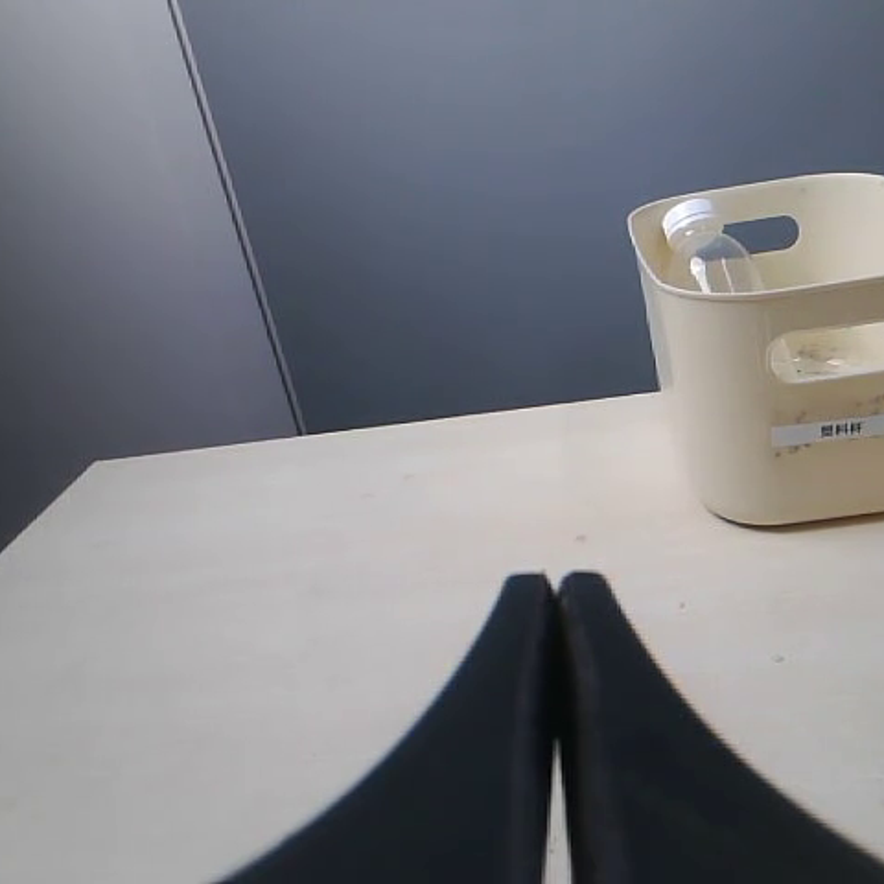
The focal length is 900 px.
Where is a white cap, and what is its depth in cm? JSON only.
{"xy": [697, 210], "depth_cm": 63.4}
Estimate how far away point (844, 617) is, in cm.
45.1
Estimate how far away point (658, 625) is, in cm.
46.4
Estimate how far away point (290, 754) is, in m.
0.42
